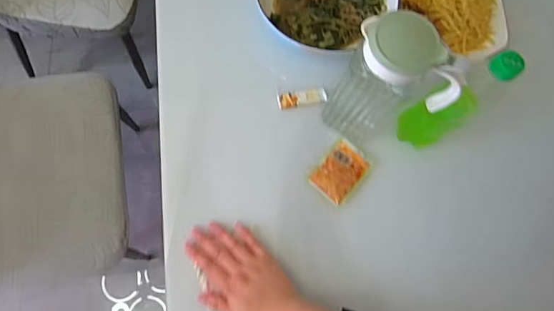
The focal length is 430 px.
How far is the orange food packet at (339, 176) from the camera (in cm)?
65.3
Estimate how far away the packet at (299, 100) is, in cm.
68.8
